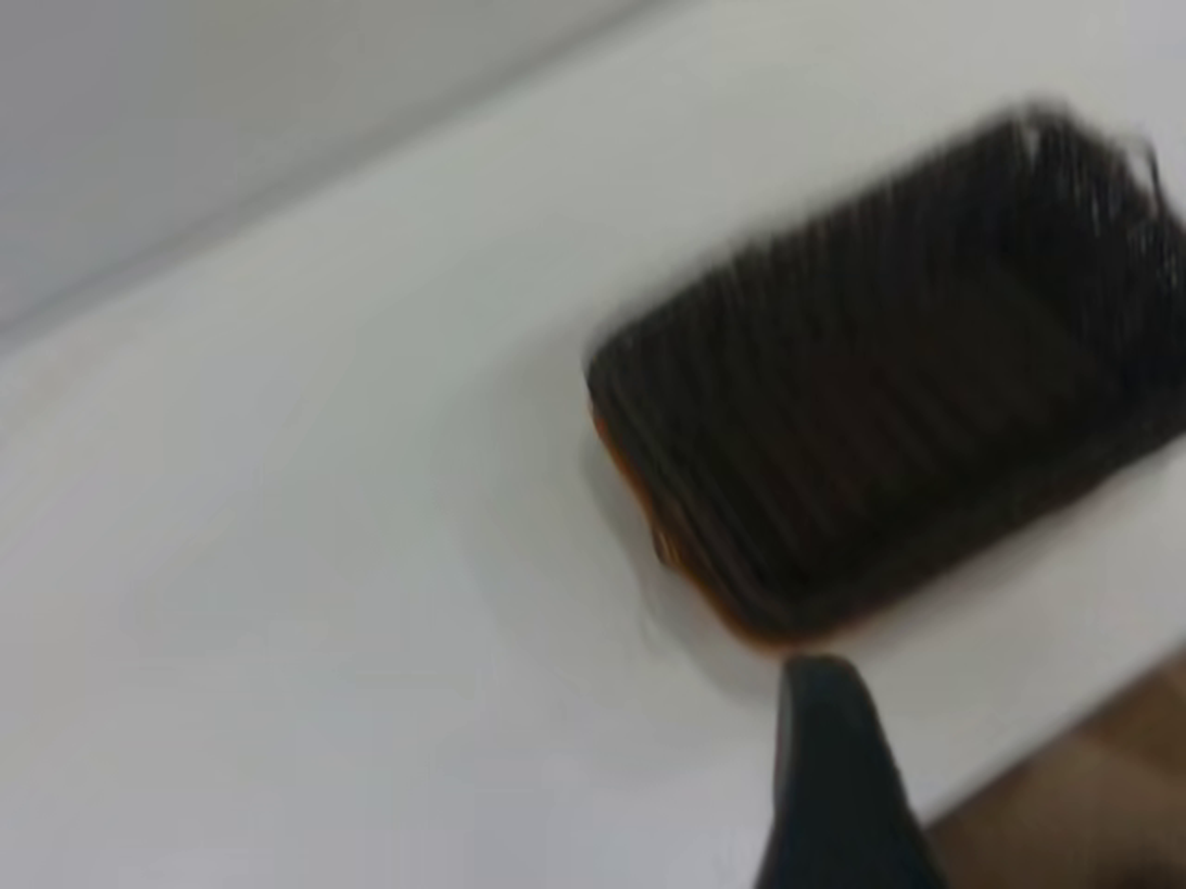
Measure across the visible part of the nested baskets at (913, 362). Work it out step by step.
Physical size ≈ 18.9 cm
Endpoints: (829, 210), (1008, 532)
Apparent size = √((1008 - 829)² + (532 - 210)²) = 368 px
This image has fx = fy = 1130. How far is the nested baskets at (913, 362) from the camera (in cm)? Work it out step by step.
Depth = focal length × physical size / apparent size = 1130 × 18.9 / 368 = 58.0 cm
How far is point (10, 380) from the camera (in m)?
0.710
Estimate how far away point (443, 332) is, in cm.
70.4
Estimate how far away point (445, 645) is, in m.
0.632
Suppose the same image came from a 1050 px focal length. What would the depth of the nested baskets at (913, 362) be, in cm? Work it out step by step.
Depth = focal length × physical size / apparent size = 1050 × 18.9 / 368 = 53.9 cm
